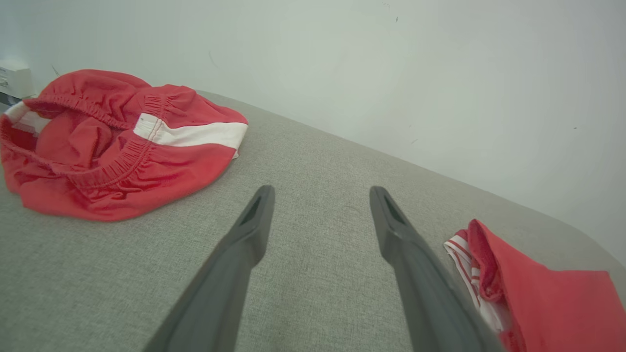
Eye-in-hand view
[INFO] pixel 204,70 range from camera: 0.602 m
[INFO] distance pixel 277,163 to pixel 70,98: 0.217 m
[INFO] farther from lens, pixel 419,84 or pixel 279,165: Pixel 419,84
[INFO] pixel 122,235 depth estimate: 0.179 m
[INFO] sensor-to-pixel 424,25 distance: 0.516 m
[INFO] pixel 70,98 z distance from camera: 0.219 m
